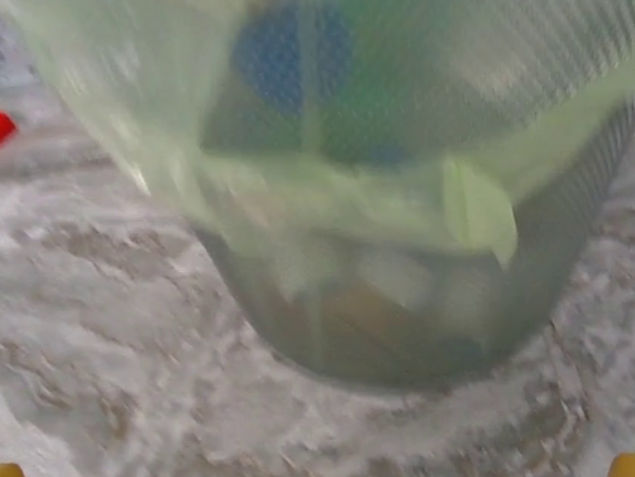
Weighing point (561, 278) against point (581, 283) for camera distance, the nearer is point (561, 278).
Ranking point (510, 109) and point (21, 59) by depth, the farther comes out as point (21, 59).
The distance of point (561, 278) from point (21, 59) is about 56.4 centimeters.
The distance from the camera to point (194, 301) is 38.3 centimeters.
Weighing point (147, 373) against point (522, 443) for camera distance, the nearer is point (522, 443).
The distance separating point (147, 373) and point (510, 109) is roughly 28.6 centimeters.
